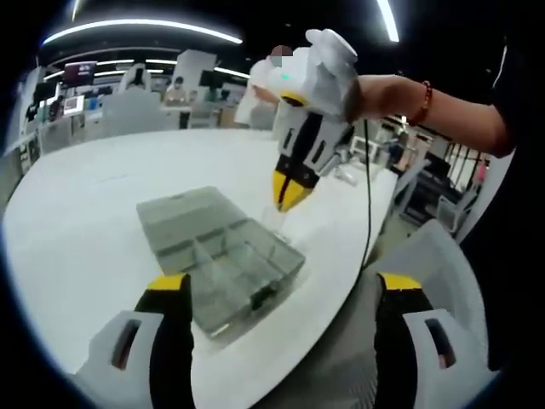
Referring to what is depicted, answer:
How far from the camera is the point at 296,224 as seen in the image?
39.0cm

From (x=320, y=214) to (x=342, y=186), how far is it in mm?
290

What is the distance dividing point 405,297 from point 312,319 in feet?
0.571

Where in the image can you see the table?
[102, 197]

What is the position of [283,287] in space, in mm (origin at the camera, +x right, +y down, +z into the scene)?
(5, 127, 237)

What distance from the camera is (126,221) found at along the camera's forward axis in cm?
24.8

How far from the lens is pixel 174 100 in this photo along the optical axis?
9.324 feet

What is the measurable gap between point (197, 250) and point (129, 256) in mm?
129

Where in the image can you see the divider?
[278,223]

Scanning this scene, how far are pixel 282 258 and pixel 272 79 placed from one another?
0.673 feet

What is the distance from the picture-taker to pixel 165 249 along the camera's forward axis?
0.193 meters

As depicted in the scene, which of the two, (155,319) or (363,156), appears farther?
(363,156)

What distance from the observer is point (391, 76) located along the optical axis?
0.490 ft

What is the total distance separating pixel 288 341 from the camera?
16.6 cm

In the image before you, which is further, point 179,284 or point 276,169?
point 276,169

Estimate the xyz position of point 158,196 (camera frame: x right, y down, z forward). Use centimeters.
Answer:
(-27.7, -0.5, 34.6)

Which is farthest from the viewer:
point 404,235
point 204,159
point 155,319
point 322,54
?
point 404,235

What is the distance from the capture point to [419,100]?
0.149 meters

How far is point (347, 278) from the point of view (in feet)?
0.911
